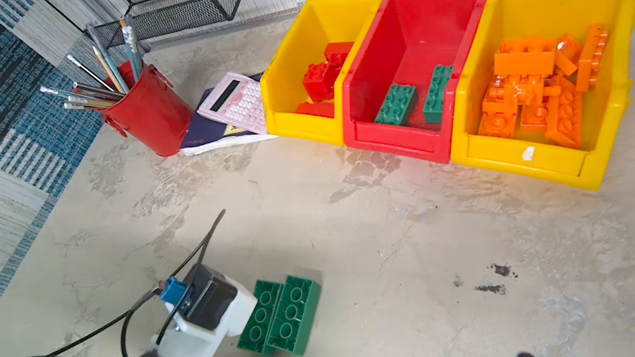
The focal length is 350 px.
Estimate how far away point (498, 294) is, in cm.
29.8
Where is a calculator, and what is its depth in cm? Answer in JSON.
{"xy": [233, 103], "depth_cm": 53.0}
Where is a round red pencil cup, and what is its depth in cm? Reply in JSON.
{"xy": [150, 114], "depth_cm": 51.9}
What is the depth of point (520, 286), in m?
0.295
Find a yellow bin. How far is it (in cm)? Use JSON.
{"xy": [552, 5], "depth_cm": 34.7}
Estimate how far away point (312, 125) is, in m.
0.424
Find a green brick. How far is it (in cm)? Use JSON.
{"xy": [299, 296], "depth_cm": 35.4}
